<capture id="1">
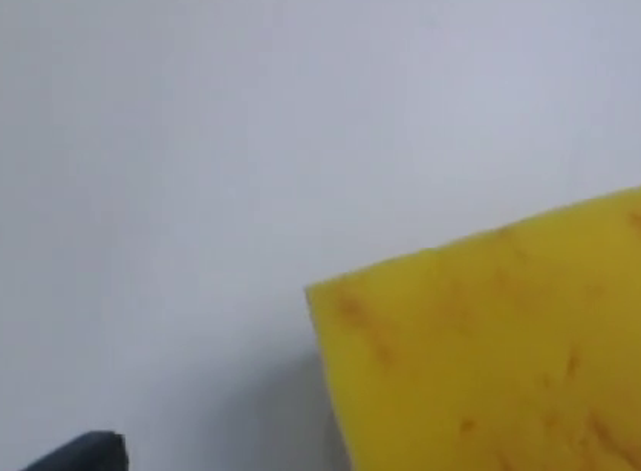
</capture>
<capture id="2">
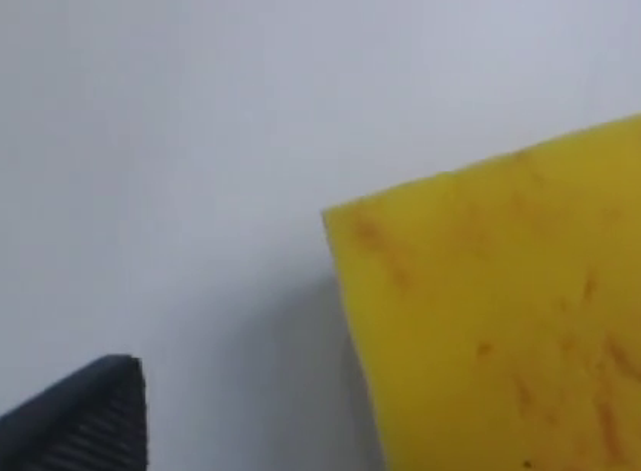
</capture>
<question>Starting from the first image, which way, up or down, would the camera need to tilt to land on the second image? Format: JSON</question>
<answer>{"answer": "down"}</answer>
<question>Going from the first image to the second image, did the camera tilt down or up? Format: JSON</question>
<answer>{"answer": "down"}</answer>
